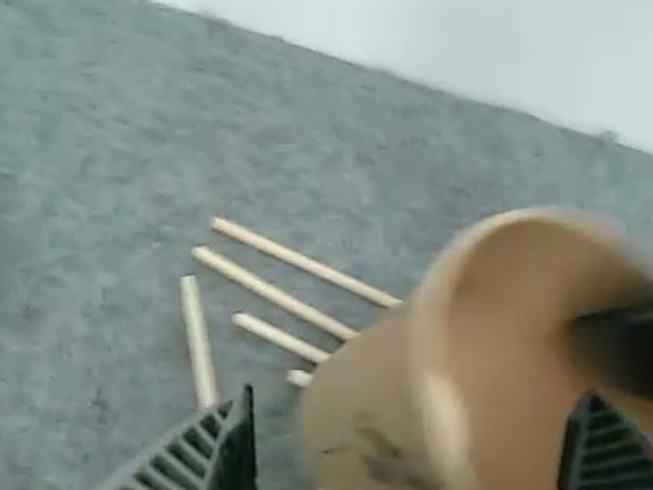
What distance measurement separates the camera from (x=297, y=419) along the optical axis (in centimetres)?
26.9

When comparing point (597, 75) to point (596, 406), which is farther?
point (597, 75)

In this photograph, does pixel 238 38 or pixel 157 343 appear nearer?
pixel 157 343

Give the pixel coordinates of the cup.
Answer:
(484,378)

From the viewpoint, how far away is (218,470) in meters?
0.105

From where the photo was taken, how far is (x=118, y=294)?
27.1 cm

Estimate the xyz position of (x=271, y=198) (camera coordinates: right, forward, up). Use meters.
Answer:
(-0.026, 0.328, 0.022)

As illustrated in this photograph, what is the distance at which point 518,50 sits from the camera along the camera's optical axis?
469 mm

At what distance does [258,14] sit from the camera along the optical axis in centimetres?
43.6

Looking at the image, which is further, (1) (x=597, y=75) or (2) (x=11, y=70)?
(1) (x=597, y=75)

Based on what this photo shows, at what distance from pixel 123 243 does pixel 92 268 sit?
18 millimetres

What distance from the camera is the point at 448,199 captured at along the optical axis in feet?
1.231

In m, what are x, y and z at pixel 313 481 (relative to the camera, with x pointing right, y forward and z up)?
(-0.005, 0.258, -0.088)

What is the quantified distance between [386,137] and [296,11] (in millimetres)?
112

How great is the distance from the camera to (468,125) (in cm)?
41.8

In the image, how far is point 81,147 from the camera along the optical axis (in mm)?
304

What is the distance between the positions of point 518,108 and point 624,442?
1.391 ft
